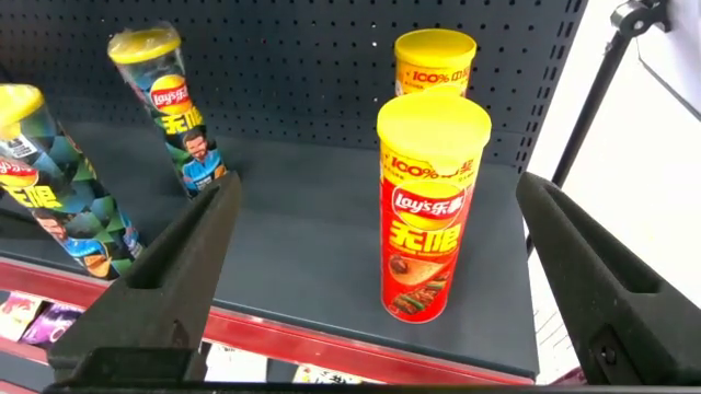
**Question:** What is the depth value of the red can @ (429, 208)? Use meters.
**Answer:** 0.231 m

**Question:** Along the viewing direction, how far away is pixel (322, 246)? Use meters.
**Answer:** 0.424 m

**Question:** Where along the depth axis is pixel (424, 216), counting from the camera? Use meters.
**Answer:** 0.238 m

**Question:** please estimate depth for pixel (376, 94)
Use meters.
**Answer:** 0.498 m

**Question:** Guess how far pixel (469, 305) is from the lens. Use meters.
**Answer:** 0.353 m

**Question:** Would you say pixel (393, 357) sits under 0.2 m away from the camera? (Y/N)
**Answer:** N

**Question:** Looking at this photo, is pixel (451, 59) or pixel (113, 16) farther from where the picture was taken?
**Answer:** pixel (113, 16)

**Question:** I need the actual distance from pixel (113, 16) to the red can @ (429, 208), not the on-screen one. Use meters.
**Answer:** 0.562 m

